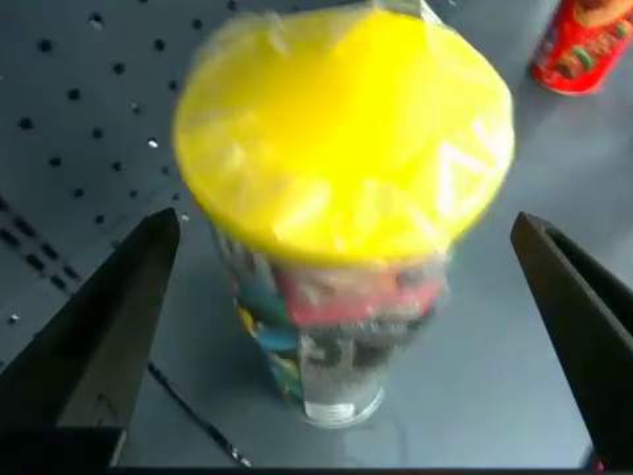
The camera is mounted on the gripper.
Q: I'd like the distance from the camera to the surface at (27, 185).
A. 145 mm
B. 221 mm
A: B. 221 mm
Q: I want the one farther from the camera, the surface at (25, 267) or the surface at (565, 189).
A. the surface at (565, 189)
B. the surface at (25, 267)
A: A. the surface at (565, 189)
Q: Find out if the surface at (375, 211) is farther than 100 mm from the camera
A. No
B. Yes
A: A. No
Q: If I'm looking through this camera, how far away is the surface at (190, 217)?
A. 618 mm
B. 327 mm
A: B. 327 mm
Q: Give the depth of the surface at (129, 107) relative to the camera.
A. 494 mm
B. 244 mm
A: B. 244 mm
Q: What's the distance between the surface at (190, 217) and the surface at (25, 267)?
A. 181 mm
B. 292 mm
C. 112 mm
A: C. 112 mm
